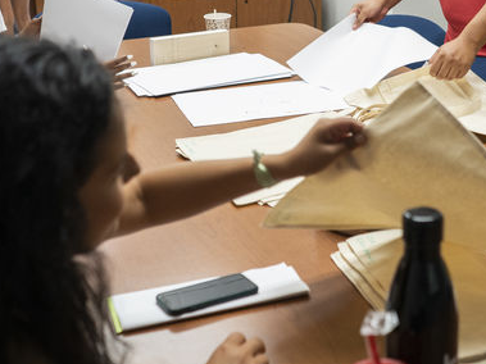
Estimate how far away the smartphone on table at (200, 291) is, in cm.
112.7
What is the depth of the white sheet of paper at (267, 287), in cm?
113.0
